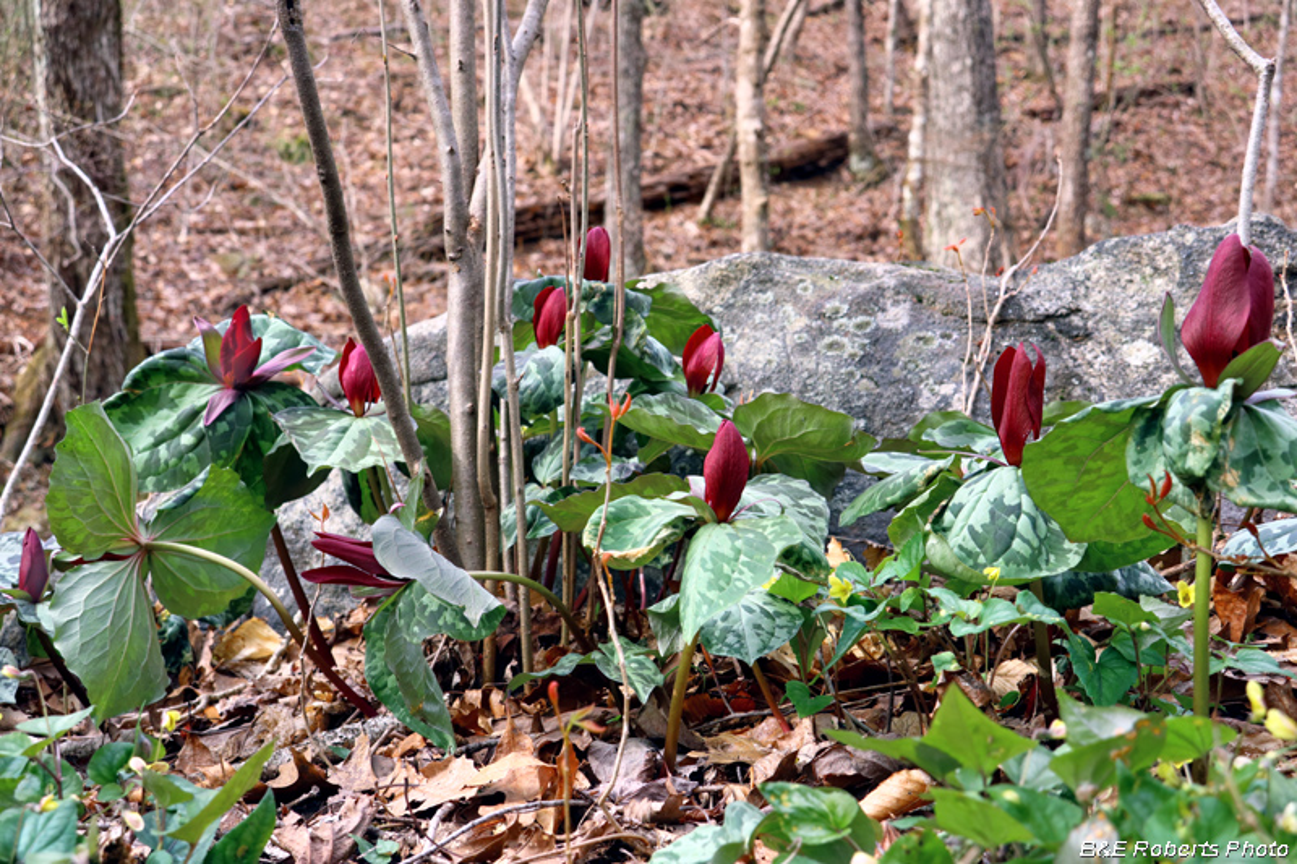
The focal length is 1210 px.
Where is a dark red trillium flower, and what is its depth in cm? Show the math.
Position in the image: (1229, 308)
Opposite edges: (1203, 381), (1252, 247)
Size in the image = √((1252 − 1203)² + (381 − 247)²) = 143 px
Actual size ≈ 6.2 cm
Depth = focal length × actual size ÷ size in the image = 1210 × 6.2 ÷ 143 = 52.5 cm
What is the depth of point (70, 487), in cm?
65.1
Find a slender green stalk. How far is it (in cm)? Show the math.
Position in the image: (1202, 620)
Opposite edges: (1200, 715), (1203, 516)
Size in the image = √((1203 − 1200)² + (715 − 516)²) = 199 px
Actual size ≈ 8.6 cm
Depth = focal length × actual size ÷ size in the image = 1210 × 8.6 ÷ 199 = 52.3 cm
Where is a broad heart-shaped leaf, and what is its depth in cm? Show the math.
Position in the image: (109, 634)
Opposite edges: (86, 564), (132, 709)
Size in the image = √((132 − 86)² + (709 − 564)²) = 152 px
Actual size ≈ 8.2 cm
Depth = focal length × actual size ÷ size in the image = 1210 × 8.2 ÷ 152 = 65.3 cm
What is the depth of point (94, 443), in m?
0.650
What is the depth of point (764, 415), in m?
0.717
